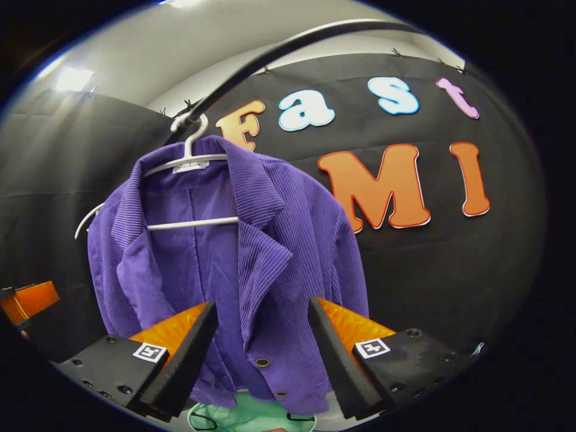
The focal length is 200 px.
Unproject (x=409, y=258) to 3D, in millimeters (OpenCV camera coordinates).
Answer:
(355, 133, 461)

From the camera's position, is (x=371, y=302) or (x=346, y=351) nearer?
(x=346, y=351)

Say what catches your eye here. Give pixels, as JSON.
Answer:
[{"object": "green laundry hamper", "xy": [251, 414]}]

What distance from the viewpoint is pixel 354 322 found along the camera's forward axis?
9.5 centimetres

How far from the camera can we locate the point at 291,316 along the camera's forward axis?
0.517ft

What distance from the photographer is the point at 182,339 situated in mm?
68

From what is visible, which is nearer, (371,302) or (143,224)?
(143,224)

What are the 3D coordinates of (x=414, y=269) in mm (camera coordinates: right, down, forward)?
(379, 168, 453)

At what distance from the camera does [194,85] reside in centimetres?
115.4

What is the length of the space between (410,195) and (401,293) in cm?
32.5

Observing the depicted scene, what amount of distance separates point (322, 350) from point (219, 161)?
0.661ft

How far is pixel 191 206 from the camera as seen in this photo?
184 millimetres

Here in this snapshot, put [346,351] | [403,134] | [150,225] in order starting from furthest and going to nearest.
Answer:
1. [403,134]
2. [150,225]
3. [346,351]

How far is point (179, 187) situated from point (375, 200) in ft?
1.554

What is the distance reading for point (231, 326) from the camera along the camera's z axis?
16.9 cm

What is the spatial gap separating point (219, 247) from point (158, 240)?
0.072m

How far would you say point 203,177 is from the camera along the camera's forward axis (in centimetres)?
18.1

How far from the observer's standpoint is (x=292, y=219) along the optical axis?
164 mm
